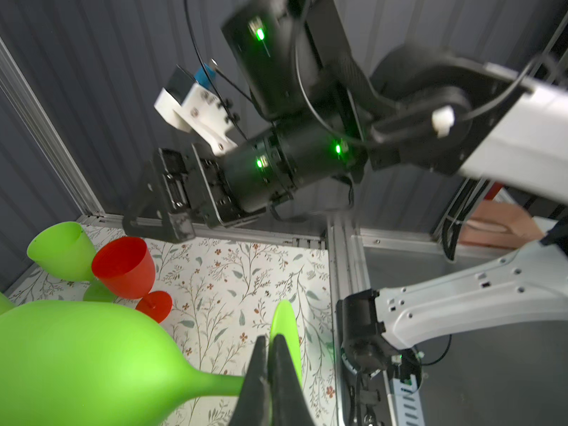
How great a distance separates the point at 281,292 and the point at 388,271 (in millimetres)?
267

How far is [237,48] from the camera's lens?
5.71 inches

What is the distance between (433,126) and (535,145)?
0.07 m

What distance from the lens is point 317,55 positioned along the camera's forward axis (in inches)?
5.94

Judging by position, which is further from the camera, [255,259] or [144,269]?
[255,259]

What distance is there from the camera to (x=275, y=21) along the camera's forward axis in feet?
0.43

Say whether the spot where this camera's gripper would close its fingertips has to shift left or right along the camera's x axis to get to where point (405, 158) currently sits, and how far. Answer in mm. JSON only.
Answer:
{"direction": "right", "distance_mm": 84}

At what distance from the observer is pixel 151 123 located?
52.6 cm

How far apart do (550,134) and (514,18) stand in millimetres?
356

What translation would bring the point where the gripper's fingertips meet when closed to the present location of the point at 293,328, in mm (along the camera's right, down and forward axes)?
(10, 0, 17)

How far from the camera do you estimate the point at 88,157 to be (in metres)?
0.60

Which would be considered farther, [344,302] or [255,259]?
[255,259]

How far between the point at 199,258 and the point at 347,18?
538mm

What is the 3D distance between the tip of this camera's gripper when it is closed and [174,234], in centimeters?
11.2

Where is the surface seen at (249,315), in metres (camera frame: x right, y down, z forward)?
(-0.074, 0.197, 0.489)

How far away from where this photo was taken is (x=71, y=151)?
0.60m

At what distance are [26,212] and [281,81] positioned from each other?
74.9 centimetres

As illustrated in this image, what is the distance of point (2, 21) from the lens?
423mm

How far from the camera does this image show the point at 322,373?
42.4 centimetres

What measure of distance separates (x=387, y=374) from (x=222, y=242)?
43.7cm

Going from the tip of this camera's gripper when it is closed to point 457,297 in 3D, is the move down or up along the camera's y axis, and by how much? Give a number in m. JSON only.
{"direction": "down", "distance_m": 0.042}

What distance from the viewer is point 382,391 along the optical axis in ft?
1.32

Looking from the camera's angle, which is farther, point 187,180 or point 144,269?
point 144,269

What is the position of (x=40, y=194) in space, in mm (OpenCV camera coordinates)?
(-630, -45, 575)

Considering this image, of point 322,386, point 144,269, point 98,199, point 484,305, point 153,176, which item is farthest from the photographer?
point 98,199

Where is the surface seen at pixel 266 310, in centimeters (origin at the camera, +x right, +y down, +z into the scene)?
(-3.9, 19.0, 49.9)

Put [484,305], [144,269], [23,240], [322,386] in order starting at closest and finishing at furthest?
[484,305] < [144,269] < [322,386] < [23,240]
